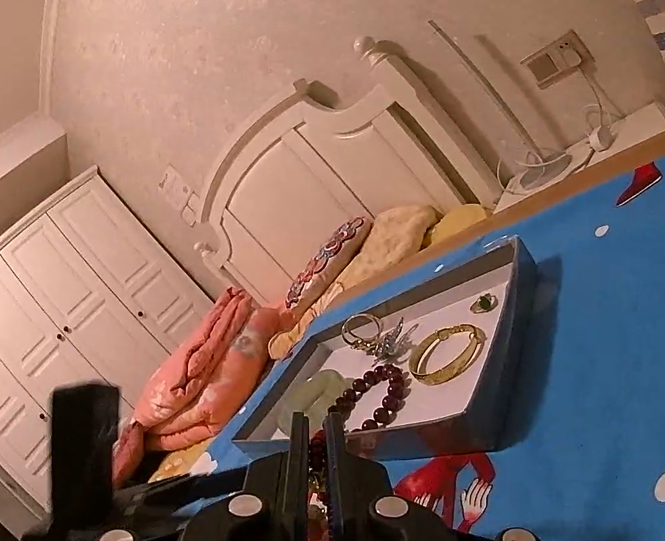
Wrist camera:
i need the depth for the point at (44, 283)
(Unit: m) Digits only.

2.01

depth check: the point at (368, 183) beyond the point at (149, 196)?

no

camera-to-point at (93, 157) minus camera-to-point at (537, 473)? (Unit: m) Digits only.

2.20

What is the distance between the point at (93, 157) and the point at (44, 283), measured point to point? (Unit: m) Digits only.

0.91

